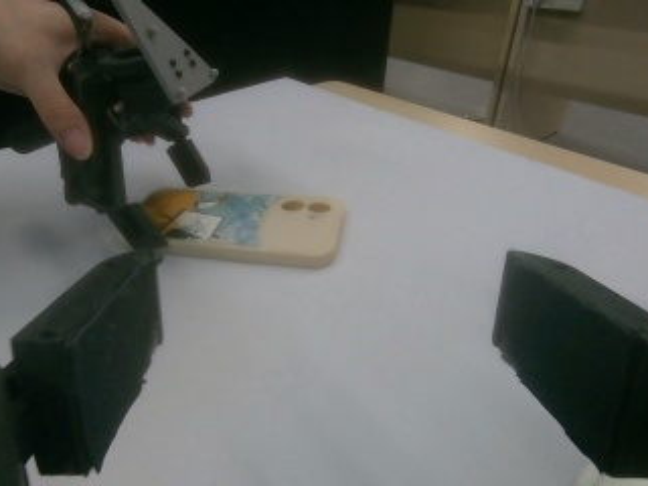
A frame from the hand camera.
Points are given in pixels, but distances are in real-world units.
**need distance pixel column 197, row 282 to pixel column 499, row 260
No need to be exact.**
21 centimeters

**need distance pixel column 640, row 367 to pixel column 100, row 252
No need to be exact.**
33 centimeters

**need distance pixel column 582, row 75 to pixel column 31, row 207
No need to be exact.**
169 centimeters

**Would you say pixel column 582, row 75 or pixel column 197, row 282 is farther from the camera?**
pixel column 582, row 75

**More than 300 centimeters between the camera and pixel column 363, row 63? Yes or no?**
no

